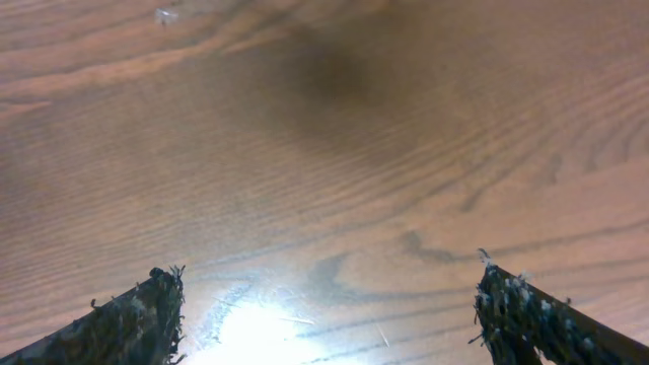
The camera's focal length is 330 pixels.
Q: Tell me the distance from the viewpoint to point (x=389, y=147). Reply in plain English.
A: Along the camera's viewing axis, point (x=389, y=147) is 26.5 cm out.
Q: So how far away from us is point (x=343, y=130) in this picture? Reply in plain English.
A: The z-distance from the camera to point (x=343, y=130) is 26.4 cm.
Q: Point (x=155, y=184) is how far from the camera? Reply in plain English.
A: The estimated depth of point (x=155, y=184) from the camera is 25.7 cm.
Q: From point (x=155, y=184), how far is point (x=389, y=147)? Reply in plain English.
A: The 3D distance between point (x=155, y=184) and point (x=389, y=147) comes to 18.7 cm.
